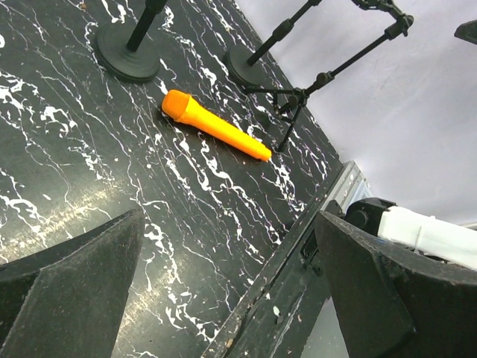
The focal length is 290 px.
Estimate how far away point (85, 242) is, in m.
0.097
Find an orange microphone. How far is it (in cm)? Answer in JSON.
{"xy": [179, 106], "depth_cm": 46.9}
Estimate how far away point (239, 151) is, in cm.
57.7
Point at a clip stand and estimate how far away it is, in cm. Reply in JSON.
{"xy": [128, 55], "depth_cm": 46.9}
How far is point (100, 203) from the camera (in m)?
0.384
